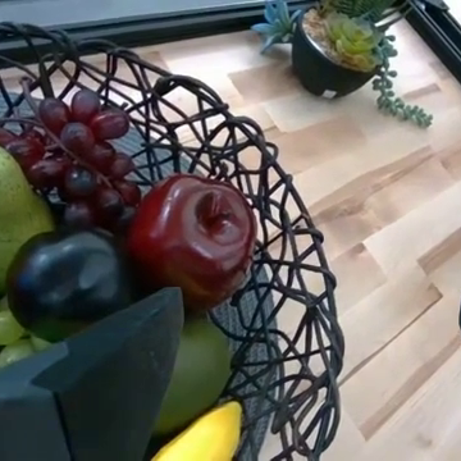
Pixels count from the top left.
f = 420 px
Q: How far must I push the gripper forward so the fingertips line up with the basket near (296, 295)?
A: That'd be 12.3 cm.
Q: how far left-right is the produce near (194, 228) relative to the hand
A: Approximately 5.8 cm to the left.
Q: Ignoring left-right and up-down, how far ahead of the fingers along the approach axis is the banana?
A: Still 6.0 cm.
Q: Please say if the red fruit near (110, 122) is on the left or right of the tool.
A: Left, no doubt.
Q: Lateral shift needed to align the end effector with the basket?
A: 0.5 cm to the left to line up with the basket.
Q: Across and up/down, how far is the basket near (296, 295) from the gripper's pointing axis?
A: In gripper coordinates, pointing the fingers straight at the basket near (296, 295) calls for a shift of 0.5 cm to the left and 6.2 cm down.
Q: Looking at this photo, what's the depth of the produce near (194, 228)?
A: Roughly 21.3 cm.
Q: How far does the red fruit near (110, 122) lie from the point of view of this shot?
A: Approximately 24.2 cm.
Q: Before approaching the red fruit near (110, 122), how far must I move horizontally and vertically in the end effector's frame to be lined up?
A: To line the gripper up with the red fruit near (110, 122) in its own frame, it should move 11.4 cm to the left and 3.5 cm up.
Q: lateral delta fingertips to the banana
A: Just about 4.9 cm to the left.
